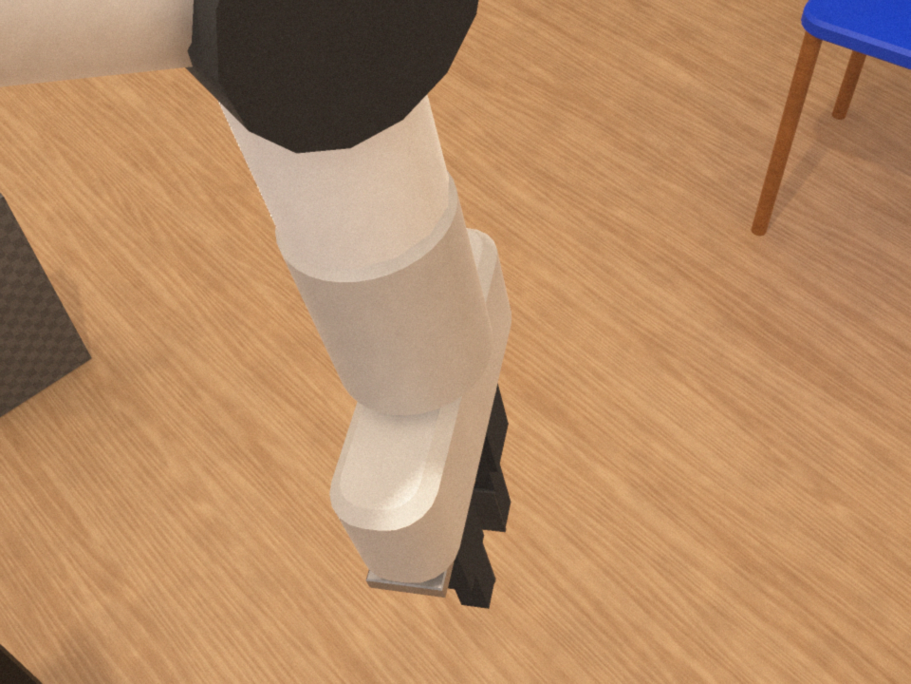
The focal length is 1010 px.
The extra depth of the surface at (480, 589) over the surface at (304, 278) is 12.4 centimeters.
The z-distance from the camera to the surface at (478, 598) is 37.5 centimeters.
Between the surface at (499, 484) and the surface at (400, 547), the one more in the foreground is the surface at (400, 547).
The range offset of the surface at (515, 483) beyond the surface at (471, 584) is 122.7 centimeters.
